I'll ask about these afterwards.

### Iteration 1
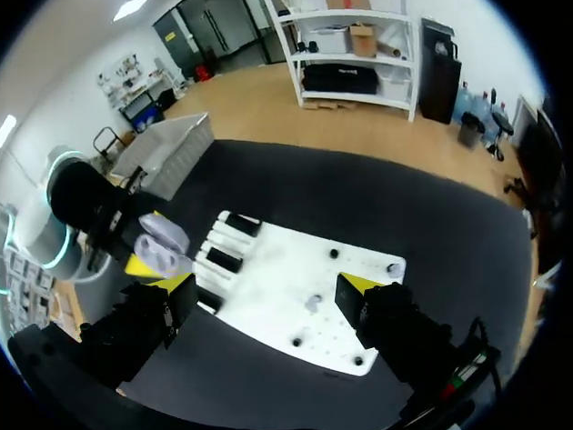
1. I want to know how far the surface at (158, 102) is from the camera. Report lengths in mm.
approx. 2781 millimetres
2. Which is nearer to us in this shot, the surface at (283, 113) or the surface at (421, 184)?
the surface at (421, 184)
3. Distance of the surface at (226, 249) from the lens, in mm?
approx. 283 millimetres
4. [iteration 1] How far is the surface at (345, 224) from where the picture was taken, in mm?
approx. 270 millimetres

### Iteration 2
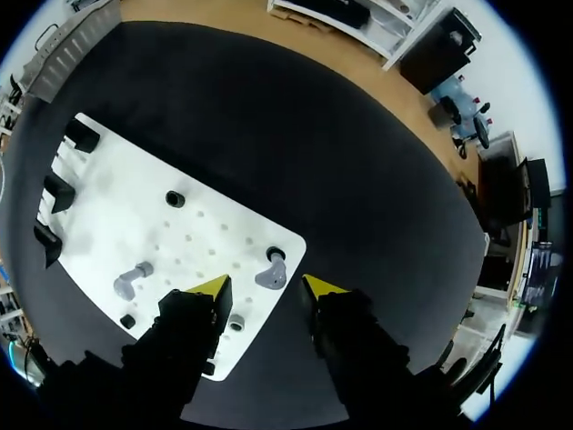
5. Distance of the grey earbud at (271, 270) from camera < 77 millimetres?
no
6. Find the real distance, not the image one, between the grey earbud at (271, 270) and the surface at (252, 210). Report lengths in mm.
approx. 48 millimetres
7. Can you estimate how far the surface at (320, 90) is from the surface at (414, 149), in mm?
approx. 125 millimetres

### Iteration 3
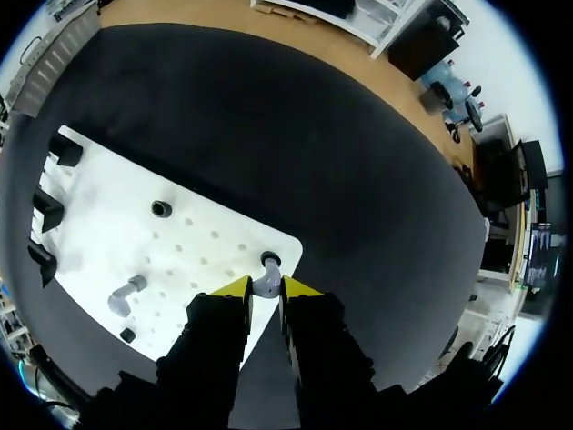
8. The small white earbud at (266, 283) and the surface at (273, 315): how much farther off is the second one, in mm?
approx. 41 millimetres
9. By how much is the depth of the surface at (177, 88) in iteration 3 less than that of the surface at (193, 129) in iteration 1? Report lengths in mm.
259 millimetres

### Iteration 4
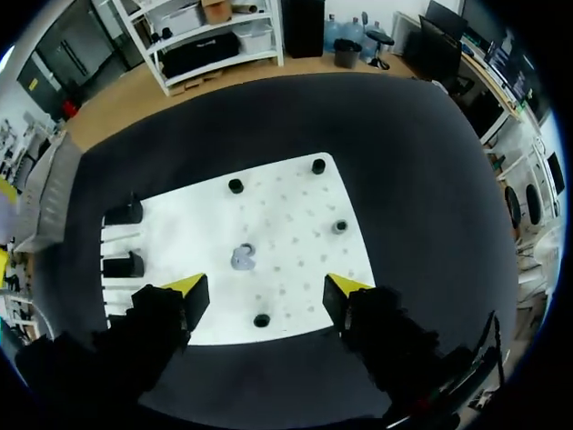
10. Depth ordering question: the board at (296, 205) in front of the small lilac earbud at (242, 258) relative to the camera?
no
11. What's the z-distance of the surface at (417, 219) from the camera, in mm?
approx. 172 millimetres

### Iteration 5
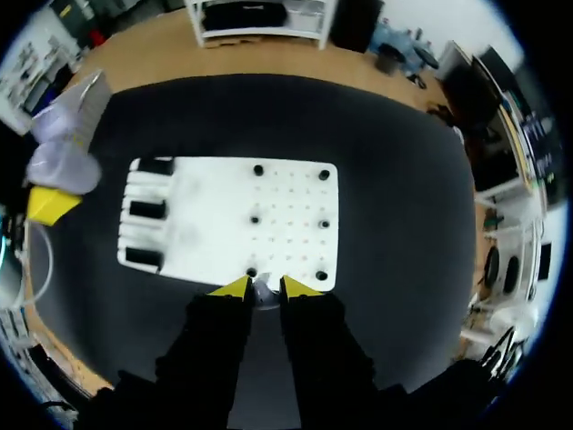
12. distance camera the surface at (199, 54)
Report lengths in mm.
approx. 1143 millimetres
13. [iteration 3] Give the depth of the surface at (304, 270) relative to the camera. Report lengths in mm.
approx. 141 millimetres

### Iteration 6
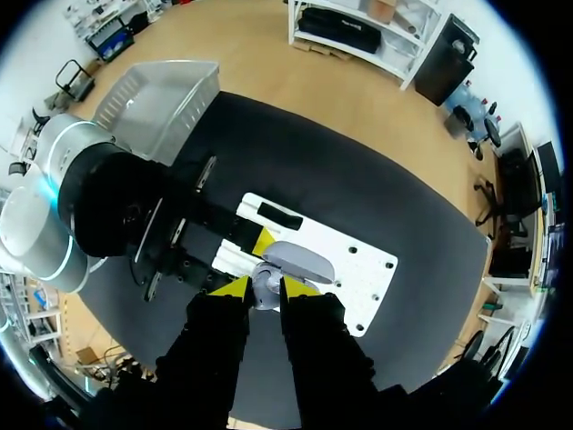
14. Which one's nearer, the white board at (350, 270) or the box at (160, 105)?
the white board
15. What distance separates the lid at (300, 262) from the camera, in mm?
approx. 111 millimetres
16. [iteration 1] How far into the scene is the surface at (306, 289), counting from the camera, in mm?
approx. 231 millimetres
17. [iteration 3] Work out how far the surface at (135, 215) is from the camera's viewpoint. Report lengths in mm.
approx. 110 millimetres
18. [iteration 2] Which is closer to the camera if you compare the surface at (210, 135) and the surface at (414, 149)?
the surface at (210, 135)
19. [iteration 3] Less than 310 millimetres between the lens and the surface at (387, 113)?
yes
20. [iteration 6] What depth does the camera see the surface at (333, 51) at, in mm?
approx. 1245 millimetres
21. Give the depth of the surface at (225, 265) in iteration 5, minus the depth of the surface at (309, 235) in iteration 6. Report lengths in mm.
-94 millimetres
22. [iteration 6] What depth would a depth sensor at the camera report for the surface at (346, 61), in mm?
approx. 1282 millimetres
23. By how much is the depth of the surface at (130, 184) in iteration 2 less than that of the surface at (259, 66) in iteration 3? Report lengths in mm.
21 millimetres
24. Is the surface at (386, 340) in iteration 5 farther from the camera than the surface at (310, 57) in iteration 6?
no
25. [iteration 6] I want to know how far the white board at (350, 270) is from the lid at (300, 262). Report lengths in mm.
approx. 222 millimetres
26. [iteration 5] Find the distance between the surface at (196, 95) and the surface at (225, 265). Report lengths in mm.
approx. 271 millimetres
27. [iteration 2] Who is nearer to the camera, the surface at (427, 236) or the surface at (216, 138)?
the surface at (216, 138)
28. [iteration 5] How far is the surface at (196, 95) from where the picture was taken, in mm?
approx. 249 millimetres
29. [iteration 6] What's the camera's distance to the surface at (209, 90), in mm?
approx. 309 millimetres
